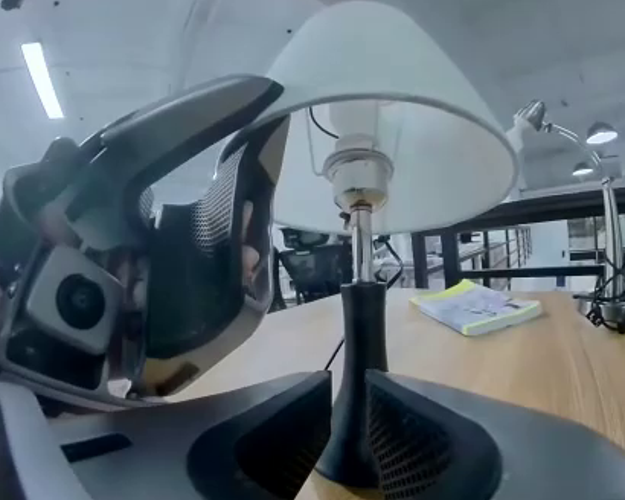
<question>How far away does the black stem at pixel 360,349 sit from the point where this was shot?</question>
<answer>Looks like 5.7 inches.</answer>
<question>Give me the depth of point 180,145.</question>
<answer>About 3.3 inches.</answer>
<question>So how far away from us is point 483,73 in this picture?</question>
<answer>I'd estimate 95.2 inches.</answer>
<question>Does the gap between the lens and point 339,352 exceed 8 inches?</question>
<answer>yep</answer>
<question>nearer the camera? point 514,108 or point 313,256</question>
<answer>Point 313,256 is in front.</answer>
<question>How far is point 441,348 from me, looking through this camera?</question>
<answer>About 11.7 inches.</answer>
<question>How far is the black stem at pixel 360,349 away from point 441,348?</question>
<answer>Looks like 9.3 inches.</answer>
<question>Distance of point 183,76 from the lens?</question>
<answer>About 98.1 inches from the camera.</answer>
